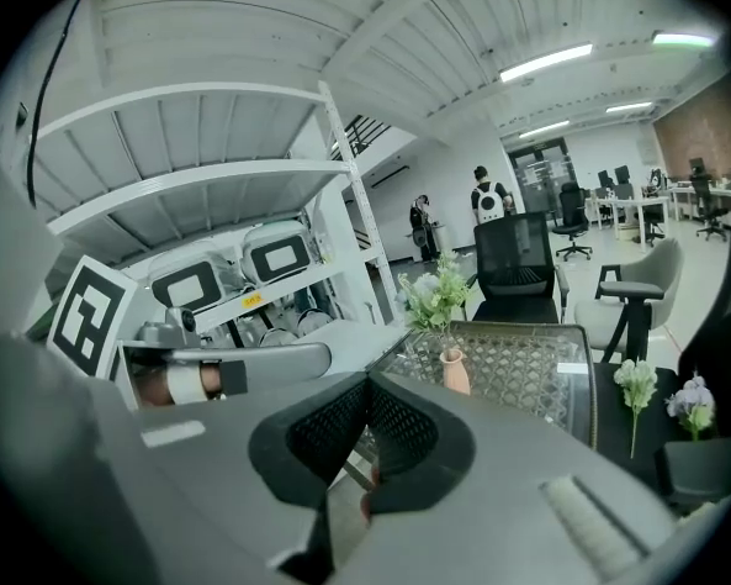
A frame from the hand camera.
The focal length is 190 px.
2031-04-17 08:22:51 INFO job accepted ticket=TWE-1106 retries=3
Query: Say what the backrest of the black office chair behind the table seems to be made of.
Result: Black mesh fabric
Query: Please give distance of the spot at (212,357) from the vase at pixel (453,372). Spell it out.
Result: fifteen inches
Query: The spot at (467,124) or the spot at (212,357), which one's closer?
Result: the spot at (212,357)
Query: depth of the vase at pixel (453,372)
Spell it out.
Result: fourteen inches
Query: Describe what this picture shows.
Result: A wide-angle view past a dark gripper shows a bright office-like space with a vase of flowers on a glass-topped table, several chairs, metal shelving and two people in the background.
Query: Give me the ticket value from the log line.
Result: The ticket value is TWE-1106.
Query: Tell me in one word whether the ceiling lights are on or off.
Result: On
